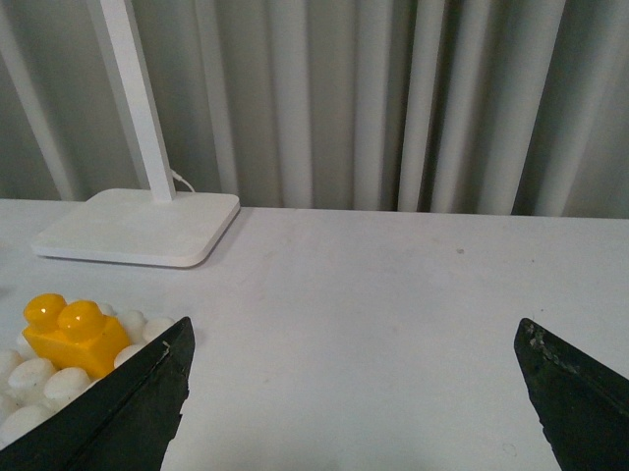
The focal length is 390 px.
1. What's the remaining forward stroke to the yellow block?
10.9 centimetres
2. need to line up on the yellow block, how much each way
Left 16.3 centimetres; down 10.7 centimetres
